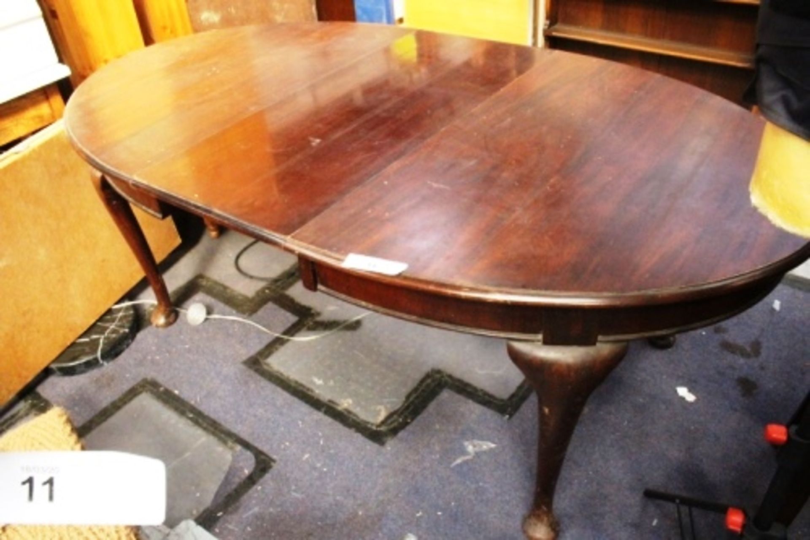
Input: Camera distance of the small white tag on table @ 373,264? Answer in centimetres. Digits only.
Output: 221.3
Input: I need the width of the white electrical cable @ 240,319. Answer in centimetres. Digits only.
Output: 0.8
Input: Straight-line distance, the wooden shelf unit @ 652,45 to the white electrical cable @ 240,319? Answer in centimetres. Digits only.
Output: 186.3
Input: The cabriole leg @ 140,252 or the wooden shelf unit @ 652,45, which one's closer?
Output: cabriole leg
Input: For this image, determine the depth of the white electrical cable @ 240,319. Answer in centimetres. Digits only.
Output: 337.6
